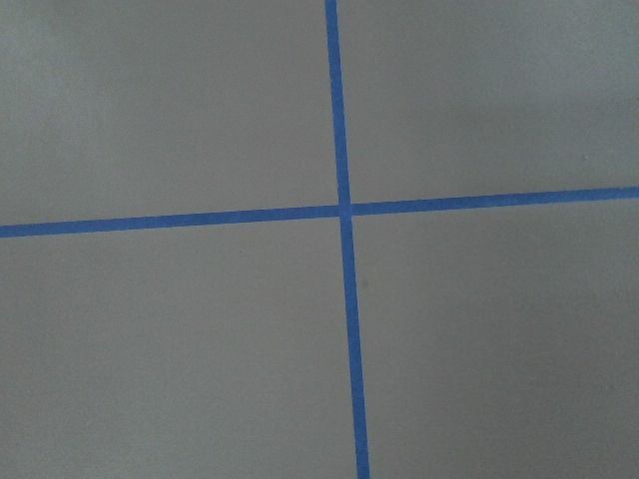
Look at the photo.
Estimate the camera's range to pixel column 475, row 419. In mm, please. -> It's roughly 376 mm from the lens.
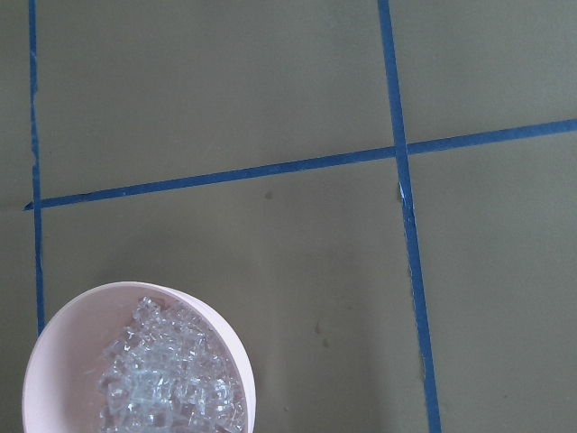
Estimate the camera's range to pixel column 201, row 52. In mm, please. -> It's roughly 441 mm from the lens.
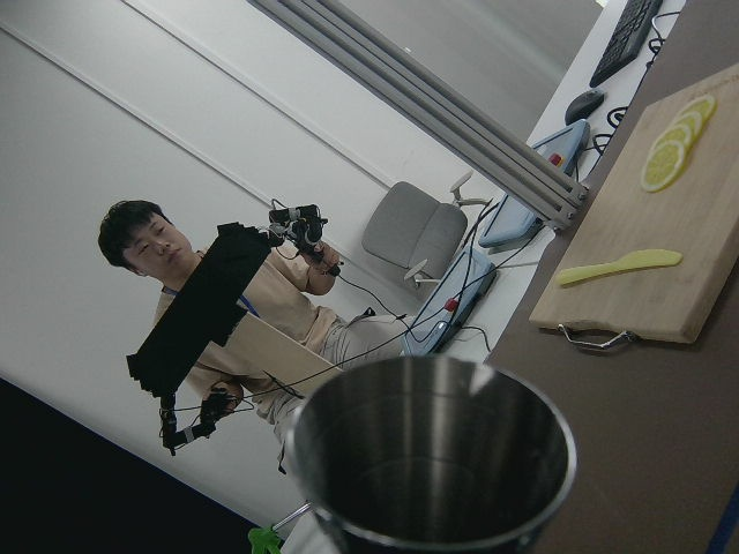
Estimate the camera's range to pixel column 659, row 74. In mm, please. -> It's roughly 763 mm from the lens.
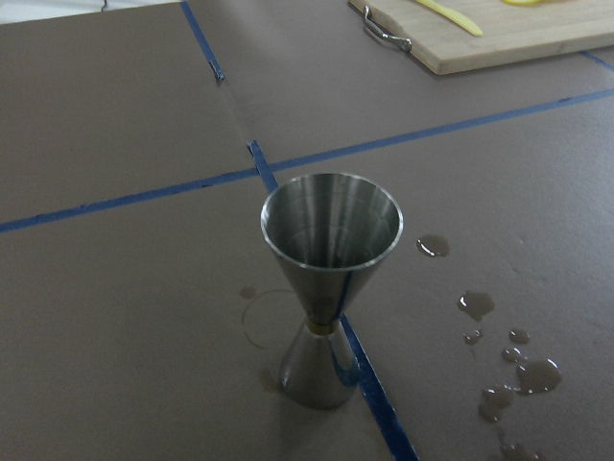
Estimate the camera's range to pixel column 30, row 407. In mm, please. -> It's roughly 222 mm from the lens.
